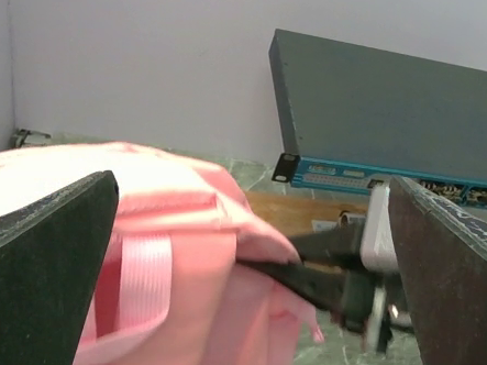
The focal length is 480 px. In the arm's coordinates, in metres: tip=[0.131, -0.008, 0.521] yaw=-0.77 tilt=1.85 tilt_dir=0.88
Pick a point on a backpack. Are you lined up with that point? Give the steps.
Backpack: pixel (191, 325)
Spot straight below the gripper: below the picture
Error right in the picture: about 0.000 m
Error up in the picture: about 0.053 m
Picture right, in the arm's axes = (cos(yaw), sin(yaw)) = (cos(-0.77), sin(-0.77)) = (0.718, -0.696)
Picture up, in the arm's axes = (-sin(yaw), cos(yaw)) = (0.696, 0.718)
Move = error right * picture right + error up * picture up = 0.000 * (0.718, -0.696) + 0.053 * (0.696, 0.718) = (0.037, 0.038) m
Goal = tip + move = (0.131, -0.008) + (0.037, 0.038) = (0.168, 0.030) m
Length of the move = sqrt(0.037^2 + 0.038^2) = 0.053 m
Lined up (within 0.02 m)? 0.053 >= 0.02, so no
